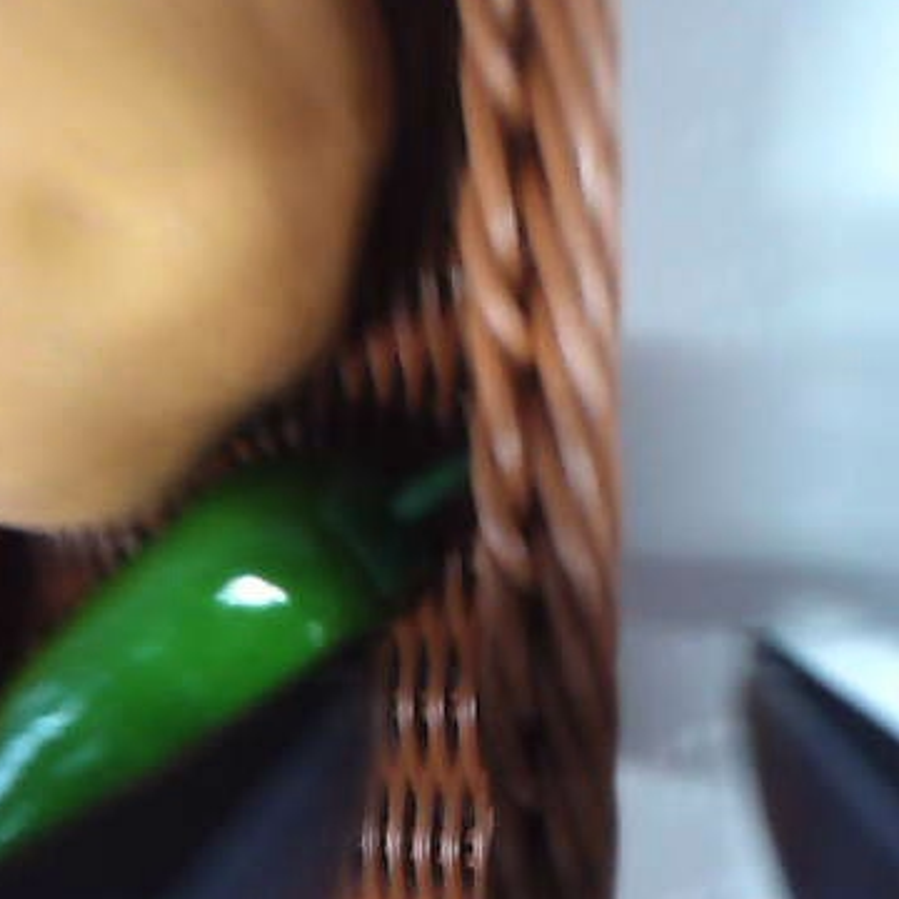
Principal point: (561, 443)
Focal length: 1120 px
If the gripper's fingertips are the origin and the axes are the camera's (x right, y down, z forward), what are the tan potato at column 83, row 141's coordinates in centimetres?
(-4.9, -6.0, -1.0)
